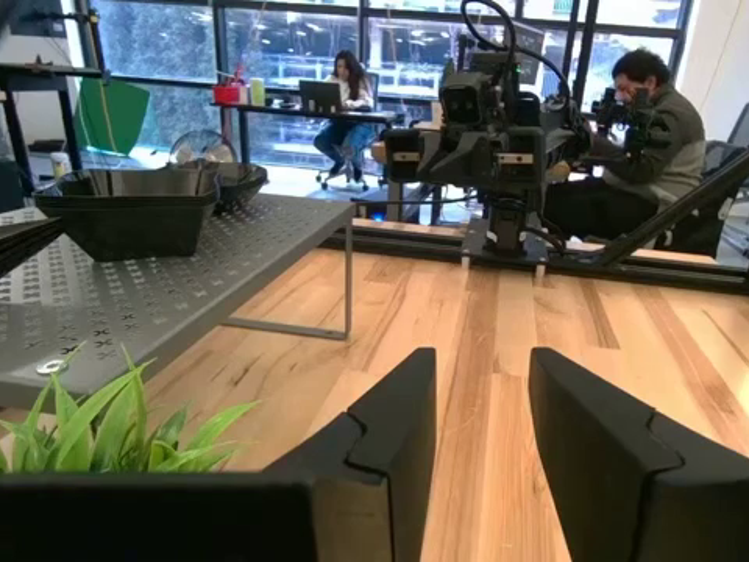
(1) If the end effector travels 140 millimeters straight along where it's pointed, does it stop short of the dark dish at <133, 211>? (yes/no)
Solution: yes
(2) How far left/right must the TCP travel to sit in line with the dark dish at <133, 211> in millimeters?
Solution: left: 182 millimeters
